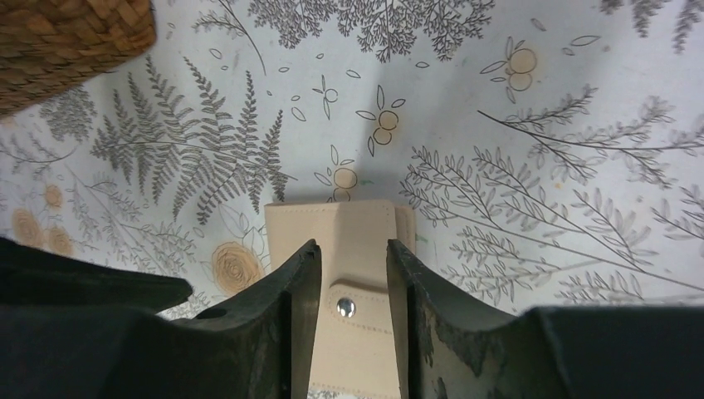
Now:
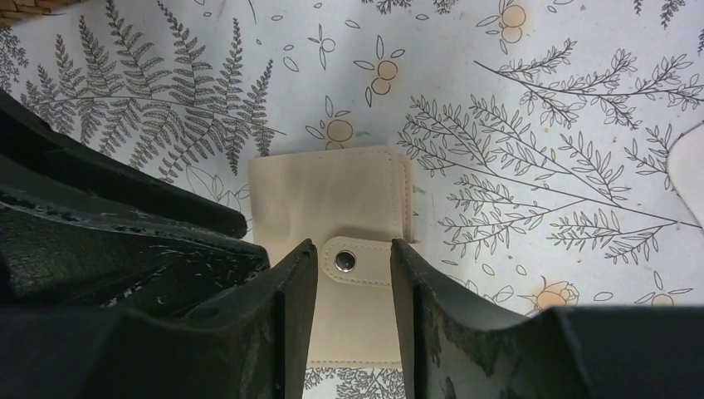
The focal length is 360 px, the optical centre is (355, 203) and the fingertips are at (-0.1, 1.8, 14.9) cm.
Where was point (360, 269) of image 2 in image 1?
[360, 316]
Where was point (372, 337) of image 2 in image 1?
[373, 373]
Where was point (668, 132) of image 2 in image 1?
out of view
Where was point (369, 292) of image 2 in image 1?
[368, 335]
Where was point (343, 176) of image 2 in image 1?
[344, 228]
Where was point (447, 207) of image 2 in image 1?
[450, 256]
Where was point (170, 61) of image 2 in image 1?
[198, 111]
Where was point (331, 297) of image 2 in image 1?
[334, 336]
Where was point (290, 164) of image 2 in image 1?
[298, 212]
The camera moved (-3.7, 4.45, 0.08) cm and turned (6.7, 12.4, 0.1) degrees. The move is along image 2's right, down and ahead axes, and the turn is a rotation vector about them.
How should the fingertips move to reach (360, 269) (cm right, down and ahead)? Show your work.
Same point in image 1: (360, 316)
Lens distortion: small
Corrected for the turn = (360, 316) rotated by (-6.7, -12.4, -0.1) degrees = (280, 367)
Disparity in y = 367 - 269 = 98 px
Pixels from centre = 367 - 203 = 164 px
Depth = (focal length * move down - pixels from centre * move ahead) / disparity = (360 * 4.45 - 164 * 0.08) / 98 = (1602 - 13.12) / 98 = 1588.88 / 98 = 16.2 cm
Right of the camera = (x - centre x) * depth / focal length = (360 - 355) * 16.2 / 360 = 0.2 cm
Down from the camera = (y - centre y) * depth / focal length = (269 - 203) * 16.2 / 360 = 3.0 cm
Offset = (right, down, depth) - fingertips = (0.2, 3.0, 16.2) - (-0.1, 1.8, 14.9) = (0.3, 1.2, 1.3) cm
If I closed now, would that point be between the fingertips? maybe
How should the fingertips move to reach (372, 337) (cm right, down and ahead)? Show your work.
Same point in image 1: (373, 373)
Lens distortion: small
Corrected for the turn = (373, 373) rotated by (-6.7, -12.4, -0.1) degrees = (293, 431)
Disparity in y = 431 - 337 = 94 px
Pixels from centre = 431 - 203 = 228 px
Depth = (focal length * move down - pixels from centre * move ahead) / disparity = (360 * 4.45 - 228 * 0.08) / 94 = (1602 - 18.24) / 94 = 1583.76 / 94 = 16.8 cm
Right of the camera = (x - centre x) * depth / focal length = (372 - 355) * 16.8 / 360 = 0.8 cm
Down from the camera = (y - centre y) * depth / focal length = (337 - 203) * 16.8 / 360 = 6.3 cm
Offset = (right, down, depth) - fingertips = (0.8, 6.3, 16.8) - (-0.1, 1.8, 14.9) = (0.9, 4.5, 1.9) cm
If I closed now, would that point be between the fingertips? no
